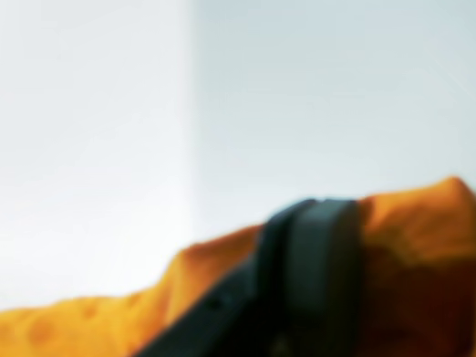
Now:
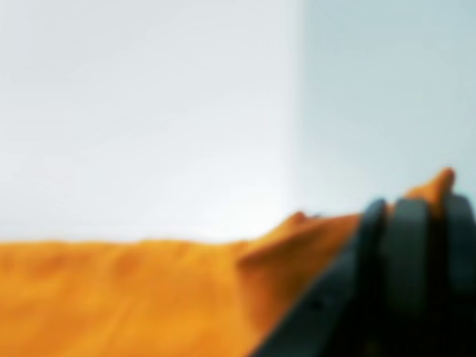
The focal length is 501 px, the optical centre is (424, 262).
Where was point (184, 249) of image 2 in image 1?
[96, 306]
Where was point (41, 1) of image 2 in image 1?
out of view
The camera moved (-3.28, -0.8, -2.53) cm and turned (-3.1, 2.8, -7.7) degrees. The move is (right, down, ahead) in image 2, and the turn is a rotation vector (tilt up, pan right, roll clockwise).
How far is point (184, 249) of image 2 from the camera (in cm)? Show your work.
Same point in image 1: (96, 306)
Lens distortion: small
With the camera's turn undone = (96, 306) rotated by (3.1, -2.8, 7.7) degrees = (59, 232)
Shift in x = 59 - 184 = -125 px
Pixels from centre = 59 - 424 = -365 px
Depth = (focal length × move right - pixels from centre × move ahead) / shift = (501 × (-3.28) - (-365) × (-2.53)) / (-125) = (-1643.28 - 923.45) / (-125) = -2566.73 / (-125) = 20.5 cm
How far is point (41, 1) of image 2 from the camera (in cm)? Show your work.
Same point in image 1: out of view, so can't triangulate
Depth by eye ≈ 26.8 cm
